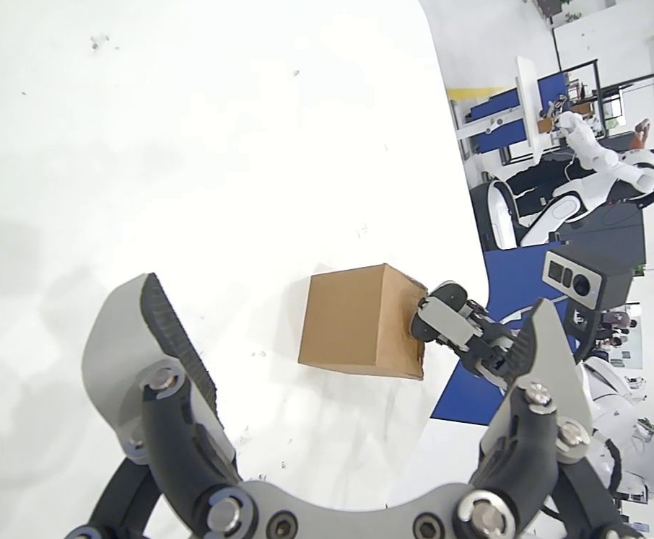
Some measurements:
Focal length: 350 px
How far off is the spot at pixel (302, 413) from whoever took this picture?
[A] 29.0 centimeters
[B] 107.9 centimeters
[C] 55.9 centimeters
A

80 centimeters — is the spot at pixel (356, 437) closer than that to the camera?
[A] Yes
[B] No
A

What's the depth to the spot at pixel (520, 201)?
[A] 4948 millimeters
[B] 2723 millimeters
B

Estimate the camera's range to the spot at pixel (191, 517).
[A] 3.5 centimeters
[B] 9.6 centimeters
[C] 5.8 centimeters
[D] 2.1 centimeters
C

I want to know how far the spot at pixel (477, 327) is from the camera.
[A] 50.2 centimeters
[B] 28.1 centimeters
B

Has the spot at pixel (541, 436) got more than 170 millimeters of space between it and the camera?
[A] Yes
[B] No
B

